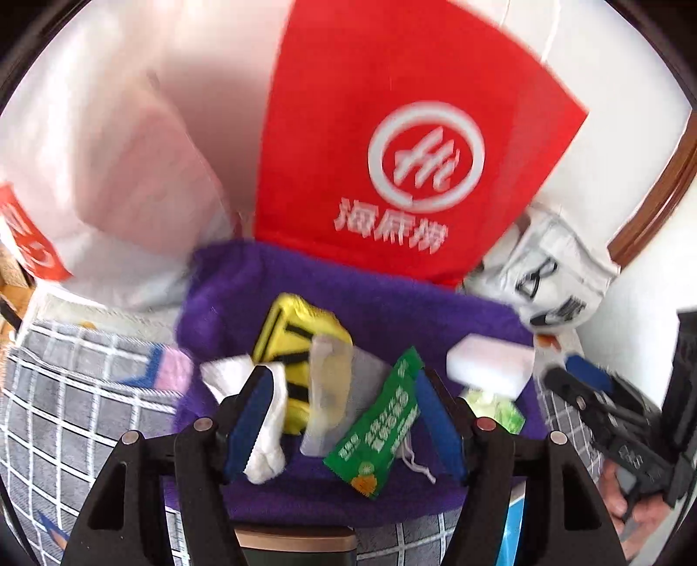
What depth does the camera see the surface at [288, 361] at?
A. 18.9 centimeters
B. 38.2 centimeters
A.
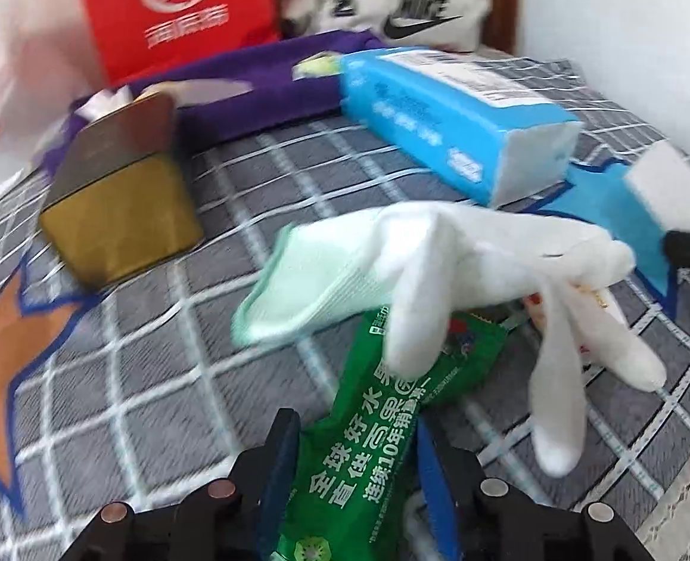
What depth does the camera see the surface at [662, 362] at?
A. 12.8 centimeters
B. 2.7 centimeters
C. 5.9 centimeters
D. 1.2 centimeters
A.
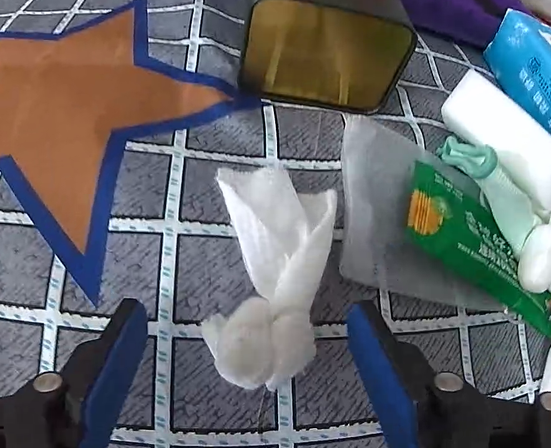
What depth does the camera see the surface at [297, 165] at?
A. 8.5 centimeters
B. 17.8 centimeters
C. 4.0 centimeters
B.
